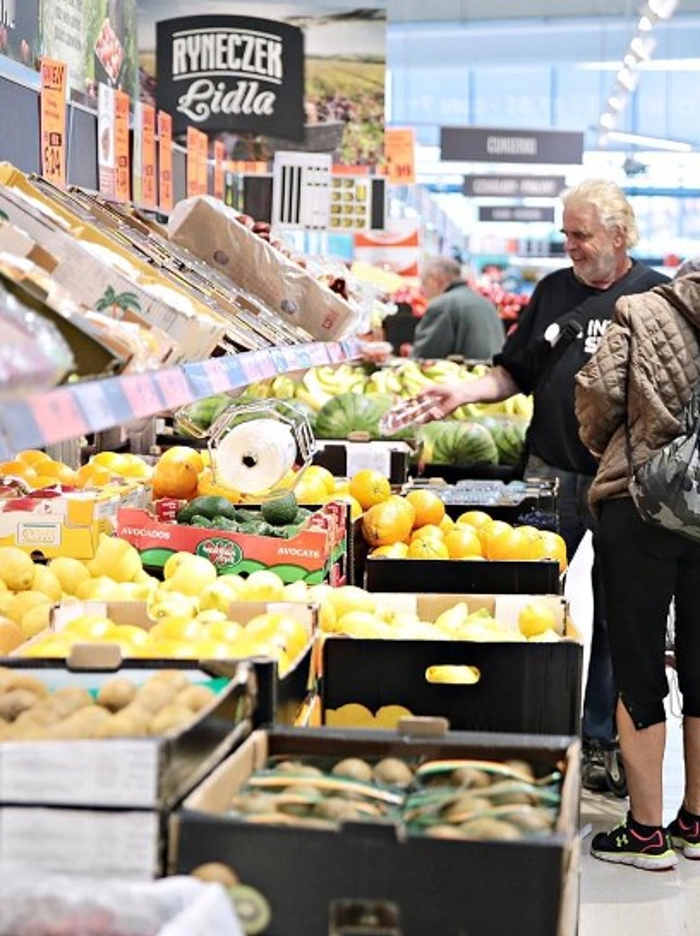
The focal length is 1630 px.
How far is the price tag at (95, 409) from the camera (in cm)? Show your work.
Edge pixels: (88, 382), (102, 430)
Physical span ≈ 5.7 cm
Span in the image = √((102 - 88)² + (430 - 382)²) = 50 px
Depth = focal length · physical span / span in the image = 1630 · 5.7 / 50 = 185.8 cm
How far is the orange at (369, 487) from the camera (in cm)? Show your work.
Edge pixels: (351, 497), (387, 478)
Physical span ≈ 11.8 cm
Span in the image = √((387 - 351)² + (497 - 478)²) = 41 px
Depth = focal length · physical span / span in the image = 1630 · 11.8 / 41 = 469.1 cm
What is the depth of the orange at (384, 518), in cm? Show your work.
Edge pixels: (361, 521), (414, 521)
Physical span ≈ 14.1 cm
Span in the image = 414 - 361 = 53 px
Depth = focal length · physical span / span in the image = 1630 · 14.1 / 53 = 433.6 cm
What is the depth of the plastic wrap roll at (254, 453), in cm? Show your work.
Edge pixels: (210, 456), (296, 456)
Physical span ≈ 22.3 cm
Span in the image = 296 - 210 = 86 px
Depth = focal length · physical span / span in the image = 1630 · 22.3 / 86 = 422.7 cm
